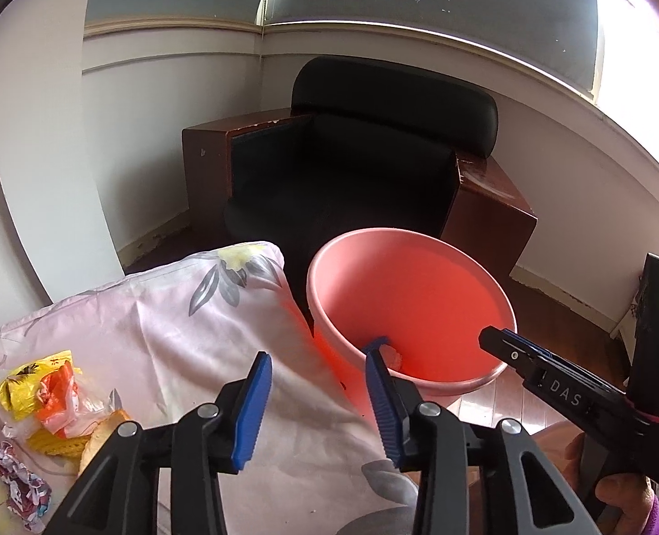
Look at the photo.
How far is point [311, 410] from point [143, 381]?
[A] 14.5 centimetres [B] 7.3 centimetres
A
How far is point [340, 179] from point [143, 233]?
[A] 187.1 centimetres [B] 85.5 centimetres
B
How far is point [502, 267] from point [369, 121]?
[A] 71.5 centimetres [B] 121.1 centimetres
A
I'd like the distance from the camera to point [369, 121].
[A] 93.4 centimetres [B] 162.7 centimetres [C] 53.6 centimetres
A
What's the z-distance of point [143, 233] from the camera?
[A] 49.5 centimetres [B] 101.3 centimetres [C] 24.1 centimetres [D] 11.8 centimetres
B
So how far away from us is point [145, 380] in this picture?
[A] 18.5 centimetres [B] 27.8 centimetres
A
